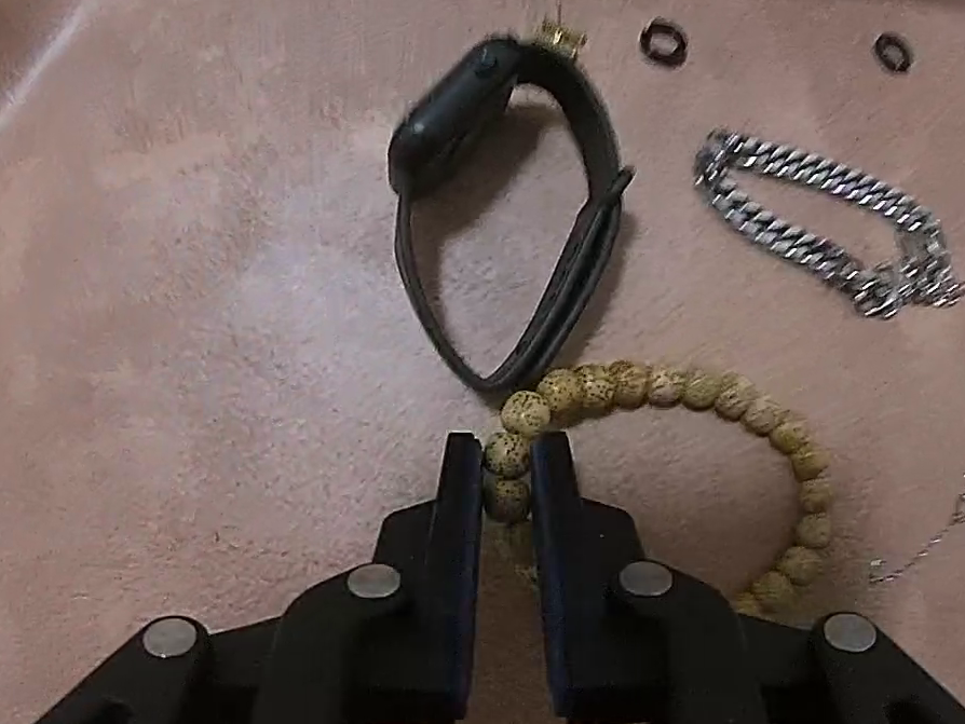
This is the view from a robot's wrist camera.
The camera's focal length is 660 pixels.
- the black smartwatch at pixel [470, 98] - width: 5.1 cm
- estimated depth of the black smartwatch at pixel [470, 98]: 13.3 cm
